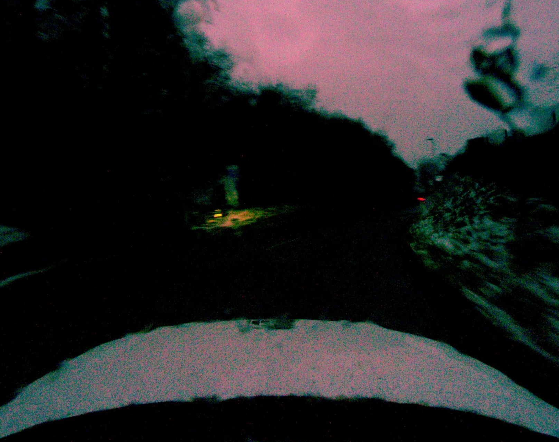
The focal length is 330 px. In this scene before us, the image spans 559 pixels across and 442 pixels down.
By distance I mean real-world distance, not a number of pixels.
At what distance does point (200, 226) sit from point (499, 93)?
12654 millimetres

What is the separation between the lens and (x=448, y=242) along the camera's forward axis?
8109mm

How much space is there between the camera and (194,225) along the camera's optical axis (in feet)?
50.9

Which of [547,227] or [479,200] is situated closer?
[547,227]

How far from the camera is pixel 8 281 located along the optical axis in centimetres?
580

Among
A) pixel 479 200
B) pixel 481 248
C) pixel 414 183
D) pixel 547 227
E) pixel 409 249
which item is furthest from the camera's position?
pixel 414 183

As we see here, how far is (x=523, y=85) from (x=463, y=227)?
13.5 feet

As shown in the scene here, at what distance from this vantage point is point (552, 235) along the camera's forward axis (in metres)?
5.60

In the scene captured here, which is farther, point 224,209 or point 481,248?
point 224,209

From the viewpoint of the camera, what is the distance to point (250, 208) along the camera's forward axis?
1758cm

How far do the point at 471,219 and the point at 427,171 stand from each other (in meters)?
31.8

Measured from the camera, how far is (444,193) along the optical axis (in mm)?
19465

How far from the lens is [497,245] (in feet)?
21.8

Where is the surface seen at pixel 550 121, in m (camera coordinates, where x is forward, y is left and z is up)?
(12.39, -9.75, 3.60)

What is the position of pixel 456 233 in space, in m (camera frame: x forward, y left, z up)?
(8.87, -4.47, -0.29)

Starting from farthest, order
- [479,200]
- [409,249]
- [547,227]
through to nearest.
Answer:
[479,200] > [409,249] > [547,227]

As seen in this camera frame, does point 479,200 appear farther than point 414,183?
No

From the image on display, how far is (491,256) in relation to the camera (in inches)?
247

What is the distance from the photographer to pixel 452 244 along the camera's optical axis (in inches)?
295

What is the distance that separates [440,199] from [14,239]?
60.8 feet

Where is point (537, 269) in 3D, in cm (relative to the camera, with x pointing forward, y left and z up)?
(490, -353, -64)

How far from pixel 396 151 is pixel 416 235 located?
142ft

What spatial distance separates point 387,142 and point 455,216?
3617 centimetres
